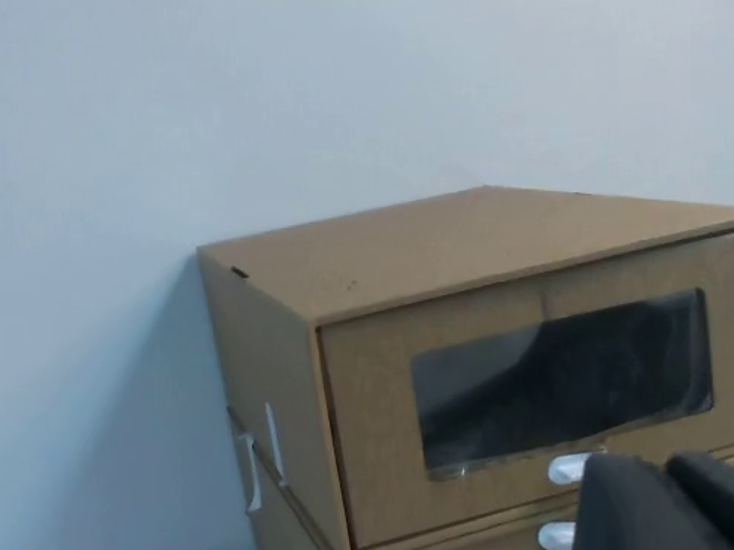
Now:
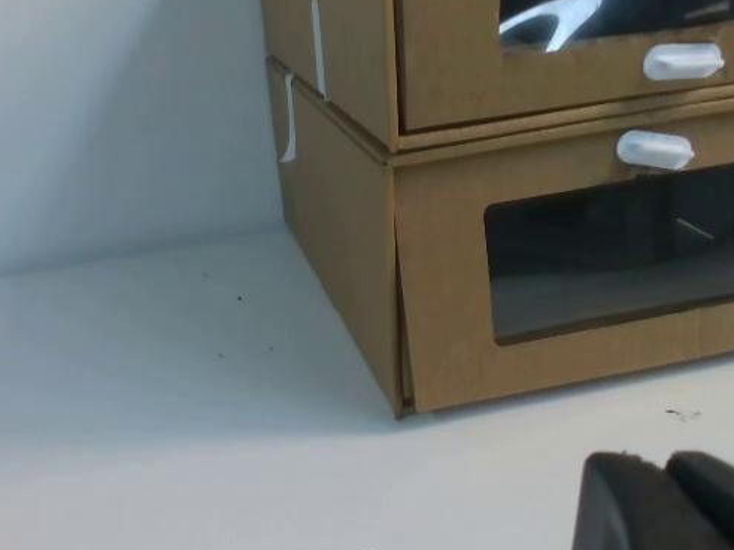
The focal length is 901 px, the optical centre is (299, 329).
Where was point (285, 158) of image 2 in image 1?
[252, 507]
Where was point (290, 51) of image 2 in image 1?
[249, 422]
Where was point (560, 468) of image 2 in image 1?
out of view
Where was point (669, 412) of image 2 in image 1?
out of view
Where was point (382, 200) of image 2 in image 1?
out of view
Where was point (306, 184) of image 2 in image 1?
[273, 534]
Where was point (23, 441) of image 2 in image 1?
out of view
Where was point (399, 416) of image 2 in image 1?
out of view
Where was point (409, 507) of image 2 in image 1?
out of view
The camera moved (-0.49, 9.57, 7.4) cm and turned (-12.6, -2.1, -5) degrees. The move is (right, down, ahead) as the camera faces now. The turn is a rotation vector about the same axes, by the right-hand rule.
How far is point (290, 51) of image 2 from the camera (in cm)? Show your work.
In image 1: (249, 422)
Lens distortion: small
Corrected for the turn = (249, 422) rotated by (12.6, 2.1, 5) degrees = (283, 220)
Disparity in y = 220 − 51 = 169 px
Pixels from centre = 220 − 329 = -109 px
Depth = (focal length × move down − pixels from centre × move ahead) / disparity = (901 × 9.57 − (-109) × 7.4) / 169 = (8622.57 − (-806.6)) / 169 = 9429.17 / 169 = 55.8 cm
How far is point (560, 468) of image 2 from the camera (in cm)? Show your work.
In image 1: out of view, so can't triangulate
Depth by eye ≈ 40.9 cm
